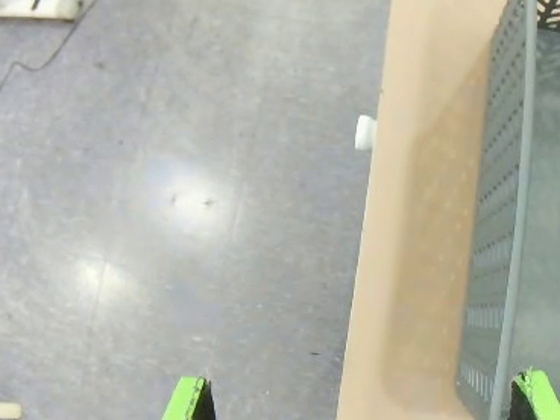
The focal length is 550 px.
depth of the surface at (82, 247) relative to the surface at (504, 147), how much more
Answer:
3.4 ft behind.
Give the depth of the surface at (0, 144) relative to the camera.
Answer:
The surface at (0, 144) sits about 4.5 ft away.
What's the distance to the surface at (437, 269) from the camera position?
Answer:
1.1 ft, roughly.
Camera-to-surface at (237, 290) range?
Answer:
4.0 ft from the camera.
